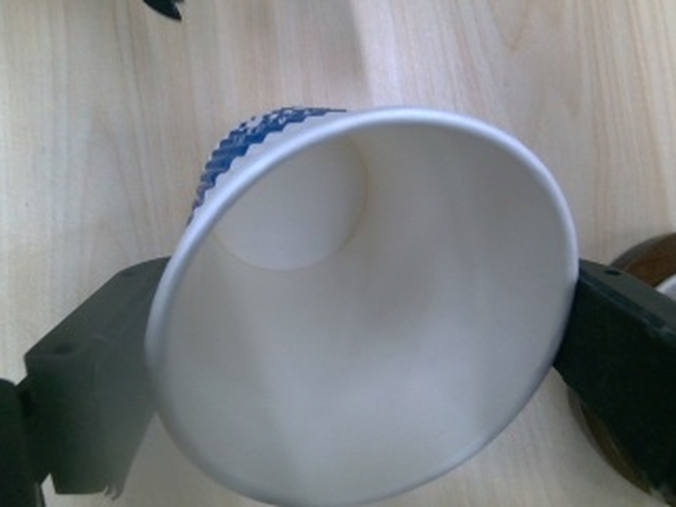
Given 0.4m, is the spot at pixel 486,480 nearer the camera than that?
=> Yes.
I'd like the distance from the camera to the spot at pixel 524,360. Report lengths in m.
=> 0.095m.
Is the spot at pixel 326,486 more than 0.04m from where the picture was taken?
=> Yes.
Guess how far the spot at pixel 558,165 is from the lens. Report lengths in m.
=> 0.186m.
Give me the depth of the spot at pixel 366,36. Report lengths in m.
=> 0.182m.
How far does the camera sit from the spot at pixel 246,476 in m?
=> 0.082m.
What's the z-distance of the spot at pixel 605,165 from the camera in m?
=> 0.188m.
